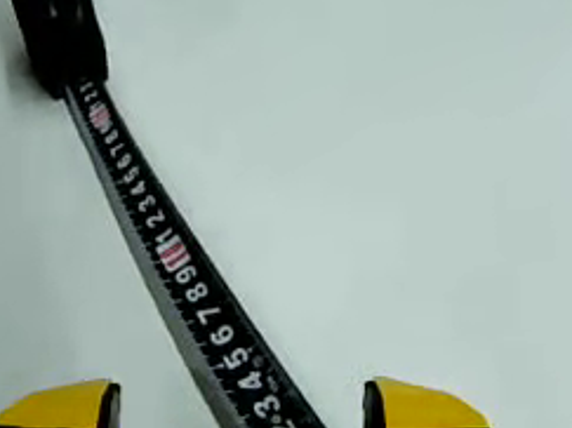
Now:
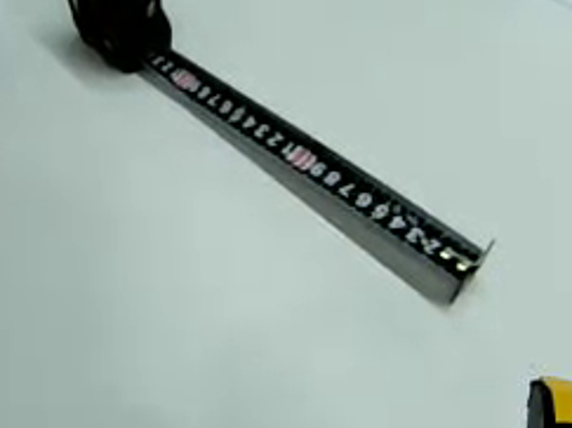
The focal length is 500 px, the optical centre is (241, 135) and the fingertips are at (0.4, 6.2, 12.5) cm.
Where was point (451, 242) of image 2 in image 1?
out of view
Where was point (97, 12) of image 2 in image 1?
[30, 24]
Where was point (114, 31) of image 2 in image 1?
[38, 50]
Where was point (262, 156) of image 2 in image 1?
[134, 239]
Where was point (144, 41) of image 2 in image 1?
[72, 64]
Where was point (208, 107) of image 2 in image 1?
[107, 157]
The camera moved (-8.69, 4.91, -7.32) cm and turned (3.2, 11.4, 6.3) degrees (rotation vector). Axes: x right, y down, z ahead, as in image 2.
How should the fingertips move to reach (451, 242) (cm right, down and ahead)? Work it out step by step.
Match in image 1: out of view, so can't triangulate
Depth ≈ 20.4 cm
Right of the camera ≈ 9.3 cm
Down from the camera ≈ 4.7 cm
From the fingertips = (right, down, depth) - fingertips = (9.3, 4.7, 20.4) - (0.4, 6.2, 12.5) = (8.9, -1.5, 7.9) cm
Is that point where the fingertips would close? no
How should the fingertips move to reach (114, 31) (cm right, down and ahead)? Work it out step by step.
Match in image 1: (38, 50)
Lens distortion: noticeable, but triangulation still works here
Corrected for the turn = (38, 50) rotated by (-3.2, -11.4, -6.3) degrees = (-96, 102)
Parallax in x = -96 - 114 = -210 px
Pixels from centre = -96 - 241 = -337 px
Depth = (focal length × move right - pixels from centre × move ahead) / parallax = (500 × (-8.69) - (-337) × (-7.32)) / (-210) = (-4345 - 2466.84) / (-210) = -6811.84 / (-210) = 32.4 cm
Right of the camera ≈ -8.6 cm
Down from the camera ≈ -7.0 cm
From the fingertips = (right, down, depth) - fingertips = (-8.6, -7.0, 32.4) - (0.4, 6.2, 12.5) = (-9.0, -13.2, 19.9) cm
Is that point where the fingertips would close? no
